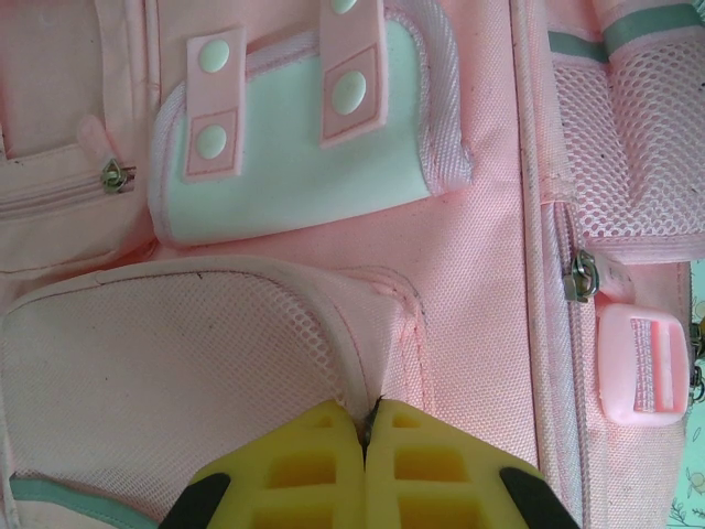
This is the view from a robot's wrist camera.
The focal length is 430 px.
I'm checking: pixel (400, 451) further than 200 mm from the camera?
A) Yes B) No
B

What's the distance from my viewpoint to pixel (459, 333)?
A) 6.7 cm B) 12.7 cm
B

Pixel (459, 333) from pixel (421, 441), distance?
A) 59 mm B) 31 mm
A

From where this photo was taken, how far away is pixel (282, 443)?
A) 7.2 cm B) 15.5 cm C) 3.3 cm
A

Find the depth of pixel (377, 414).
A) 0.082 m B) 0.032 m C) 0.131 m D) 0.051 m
A

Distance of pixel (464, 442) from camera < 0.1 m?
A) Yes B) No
A

